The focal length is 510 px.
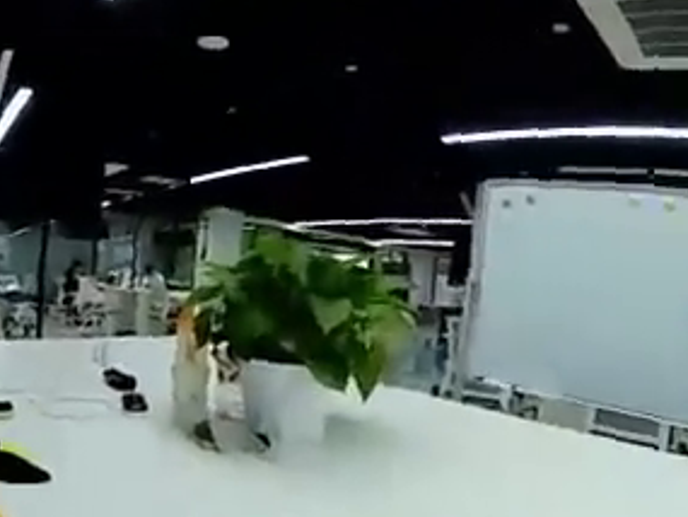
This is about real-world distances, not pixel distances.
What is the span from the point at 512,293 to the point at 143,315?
423.6 cm

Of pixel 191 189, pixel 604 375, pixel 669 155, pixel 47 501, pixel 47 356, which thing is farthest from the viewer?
pixel 191 189

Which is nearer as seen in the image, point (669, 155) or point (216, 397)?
point (216, 397)

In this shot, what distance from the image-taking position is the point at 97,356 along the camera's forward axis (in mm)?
1389

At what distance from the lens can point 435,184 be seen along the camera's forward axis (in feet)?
16.543

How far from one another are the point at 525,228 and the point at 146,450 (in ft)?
3.874

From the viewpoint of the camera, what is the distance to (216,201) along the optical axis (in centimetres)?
552.4

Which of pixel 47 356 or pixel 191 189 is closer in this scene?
pixel 47 356

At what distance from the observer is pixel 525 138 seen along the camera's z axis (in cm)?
448.1

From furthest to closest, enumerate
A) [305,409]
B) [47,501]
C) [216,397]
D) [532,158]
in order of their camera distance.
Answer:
[532,158] > [216,397] > [305,409] > [47,501]

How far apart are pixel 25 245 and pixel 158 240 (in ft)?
4.999

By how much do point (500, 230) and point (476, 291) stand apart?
0.650ft

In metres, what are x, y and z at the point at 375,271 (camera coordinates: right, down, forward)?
(0.051, 0.021, 0.823)

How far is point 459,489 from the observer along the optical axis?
631 mm

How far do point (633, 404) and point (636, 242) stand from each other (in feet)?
1.403

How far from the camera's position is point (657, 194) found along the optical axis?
1.179 metres

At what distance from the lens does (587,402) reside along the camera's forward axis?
122.5cm

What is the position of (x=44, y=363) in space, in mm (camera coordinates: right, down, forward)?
(-837, 259, 1224)

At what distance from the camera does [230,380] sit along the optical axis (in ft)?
2.995

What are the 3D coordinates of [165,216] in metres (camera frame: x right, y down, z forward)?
(-2.001, -0.528, 5.519)

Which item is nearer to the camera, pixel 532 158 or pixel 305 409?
pixel 305 409

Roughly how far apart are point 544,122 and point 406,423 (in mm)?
3824

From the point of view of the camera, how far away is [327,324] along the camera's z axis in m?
0.699
